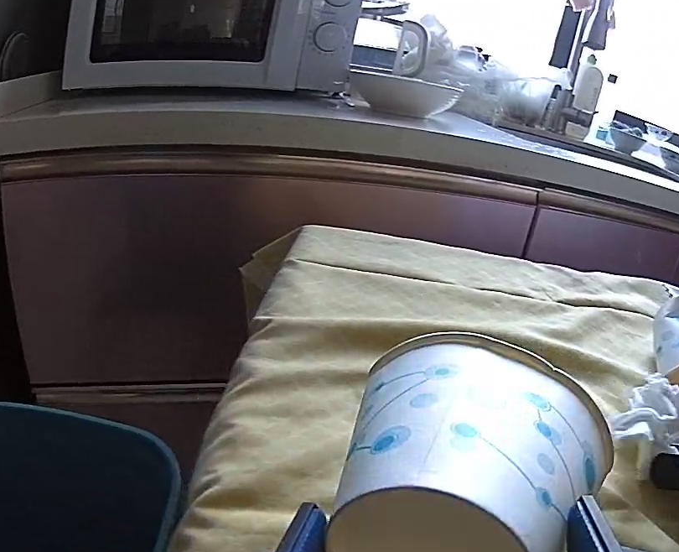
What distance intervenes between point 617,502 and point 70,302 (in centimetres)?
65.3

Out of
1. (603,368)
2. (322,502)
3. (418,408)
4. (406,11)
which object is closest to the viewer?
(418,408)

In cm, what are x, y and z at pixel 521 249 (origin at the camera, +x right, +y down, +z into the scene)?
(26.2, -4.4, 72.2)

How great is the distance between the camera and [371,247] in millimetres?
441

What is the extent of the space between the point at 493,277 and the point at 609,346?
119 mm

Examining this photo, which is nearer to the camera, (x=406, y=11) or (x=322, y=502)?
(x=322, y=502)

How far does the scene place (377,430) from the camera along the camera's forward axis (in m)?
0.121

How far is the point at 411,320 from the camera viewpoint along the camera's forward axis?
319 mm

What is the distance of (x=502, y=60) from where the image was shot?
1147 millimetres

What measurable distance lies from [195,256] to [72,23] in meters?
0.441

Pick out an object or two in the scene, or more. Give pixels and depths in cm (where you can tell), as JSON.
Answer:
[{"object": "paper cup", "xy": [474, 482], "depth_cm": 9.5}, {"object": "blue bin", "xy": [13, 541]}]

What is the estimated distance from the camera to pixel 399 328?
12.22 inches

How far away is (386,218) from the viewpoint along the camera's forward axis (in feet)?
2.171

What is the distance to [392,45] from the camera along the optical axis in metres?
1.064

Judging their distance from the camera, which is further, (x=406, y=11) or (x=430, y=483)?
(x=406, y=11)

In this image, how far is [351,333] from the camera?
0.989 feet

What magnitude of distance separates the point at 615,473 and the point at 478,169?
0.505m

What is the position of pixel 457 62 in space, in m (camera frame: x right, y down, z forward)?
(0.249, -0.512, 1.125)
